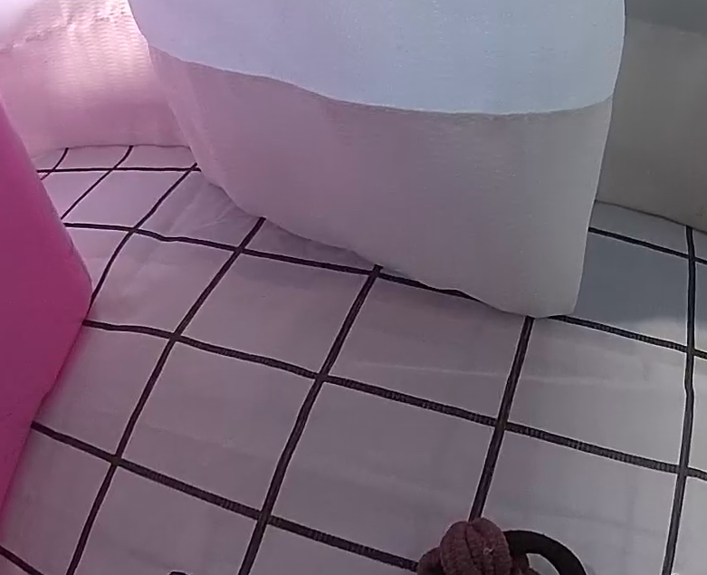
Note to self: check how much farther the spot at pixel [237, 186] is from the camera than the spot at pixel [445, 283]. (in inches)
About 1.1 inches.
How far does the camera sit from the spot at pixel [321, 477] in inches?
The spot at pixel [321, 477] sits about 4.9 inches away.
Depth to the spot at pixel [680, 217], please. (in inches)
About 6.6 inches from the camera.
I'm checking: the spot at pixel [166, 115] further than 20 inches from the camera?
No
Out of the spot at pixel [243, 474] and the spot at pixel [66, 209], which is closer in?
It's the spot at pixel [243, 474].
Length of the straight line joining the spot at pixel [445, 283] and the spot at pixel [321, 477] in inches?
I get 2.5 inches.
